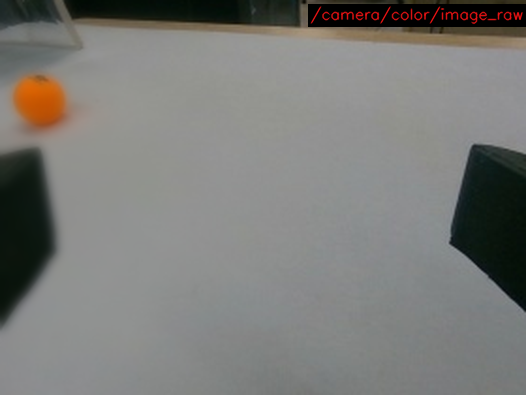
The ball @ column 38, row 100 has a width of 39mm.
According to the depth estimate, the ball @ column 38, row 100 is 323mm from the camera.
